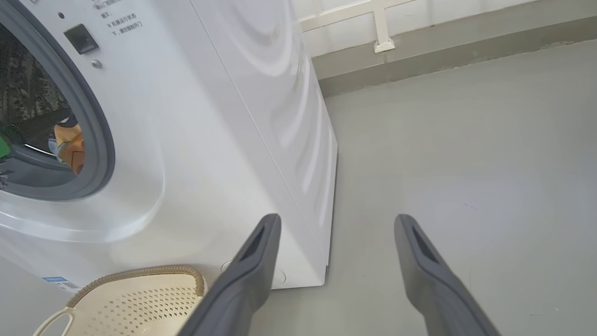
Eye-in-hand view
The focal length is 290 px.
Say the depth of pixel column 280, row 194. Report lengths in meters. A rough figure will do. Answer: 0.36m
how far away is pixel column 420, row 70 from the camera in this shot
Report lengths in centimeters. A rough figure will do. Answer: 86cm
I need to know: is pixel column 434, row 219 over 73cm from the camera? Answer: nope
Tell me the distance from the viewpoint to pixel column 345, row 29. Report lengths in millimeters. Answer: 975mm
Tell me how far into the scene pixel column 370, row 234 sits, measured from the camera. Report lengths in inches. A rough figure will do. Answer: 20in
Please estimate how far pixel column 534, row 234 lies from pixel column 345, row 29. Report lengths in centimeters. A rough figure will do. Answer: 84cm
